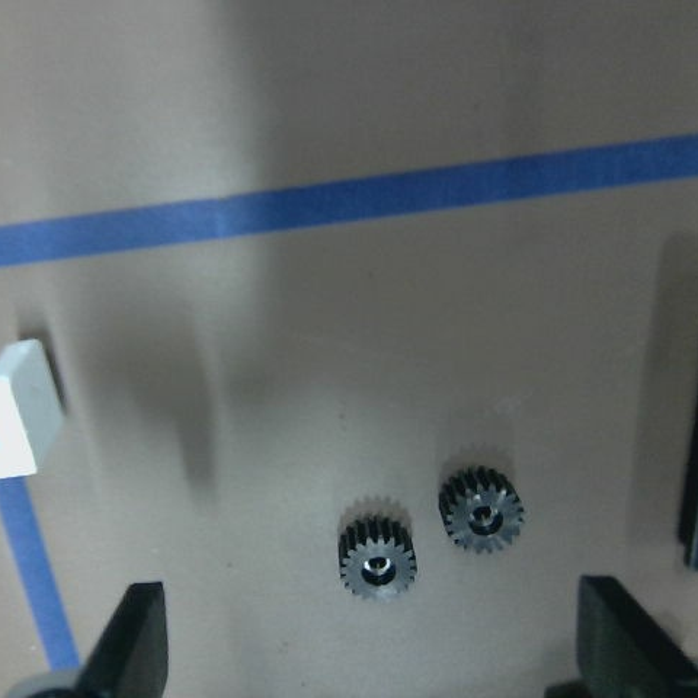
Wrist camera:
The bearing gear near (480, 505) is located 41 mm from the end effector's fingertips.
